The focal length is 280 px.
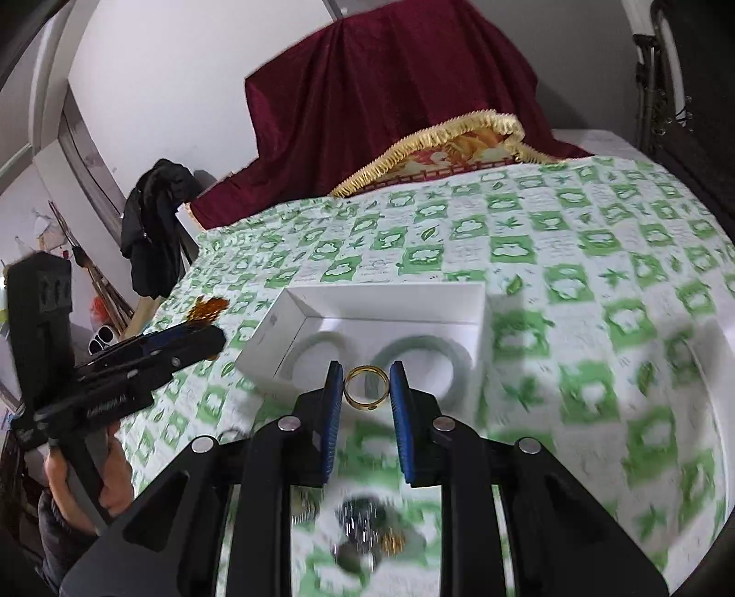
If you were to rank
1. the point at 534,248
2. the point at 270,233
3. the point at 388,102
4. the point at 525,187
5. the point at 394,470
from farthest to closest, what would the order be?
the point at 270,233 > the point at 388,102 > the point at 525,187 > the point at 534,248 > the point at 394,470

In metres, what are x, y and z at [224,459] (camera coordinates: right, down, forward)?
(-0.040, 0.046, 0.064)

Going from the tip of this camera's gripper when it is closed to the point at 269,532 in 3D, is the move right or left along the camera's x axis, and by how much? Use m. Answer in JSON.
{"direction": "left", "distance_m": 0.020}

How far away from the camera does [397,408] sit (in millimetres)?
90

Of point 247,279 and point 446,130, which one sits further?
point 247,279

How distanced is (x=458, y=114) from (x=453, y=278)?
0.857ft

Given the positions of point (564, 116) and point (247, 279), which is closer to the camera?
point (247, 279)

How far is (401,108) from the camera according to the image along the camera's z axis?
0.339 meters

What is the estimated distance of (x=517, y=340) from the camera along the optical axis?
0.593 feet

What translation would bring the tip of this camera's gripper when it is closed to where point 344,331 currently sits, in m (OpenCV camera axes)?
(-0.020, -0.008, 0.127)

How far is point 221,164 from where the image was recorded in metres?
0.895

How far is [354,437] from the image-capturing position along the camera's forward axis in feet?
0.591

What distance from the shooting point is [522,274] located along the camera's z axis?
216 millimetres

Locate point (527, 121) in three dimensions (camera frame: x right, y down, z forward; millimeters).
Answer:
(232, -259, 295)

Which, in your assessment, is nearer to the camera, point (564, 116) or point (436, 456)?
point (436, 456)

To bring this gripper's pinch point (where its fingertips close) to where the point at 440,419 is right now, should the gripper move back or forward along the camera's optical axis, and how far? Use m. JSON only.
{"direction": "back", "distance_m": 0.050}

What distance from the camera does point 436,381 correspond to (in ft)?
0.611

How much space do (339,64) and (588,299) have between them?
1.420ft

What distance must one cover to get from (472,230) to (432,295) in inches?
5.11

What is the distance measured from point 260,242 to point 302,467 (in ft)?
1.603

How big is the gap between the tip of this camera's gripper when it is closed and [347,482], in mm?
89

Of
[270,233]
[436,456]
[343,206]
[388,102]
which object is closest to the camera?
[436,456]

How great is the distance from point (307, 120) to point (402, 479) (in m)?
0.474

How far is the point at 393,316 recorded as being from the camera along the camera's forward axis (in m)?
0.235

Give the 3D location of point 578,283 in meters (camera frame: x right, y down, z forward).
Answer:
(0.176, -0.015, 0.185)

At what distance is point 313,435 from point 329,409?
0.49 inches

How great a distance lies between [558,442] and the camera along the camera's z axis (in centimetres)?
12.2
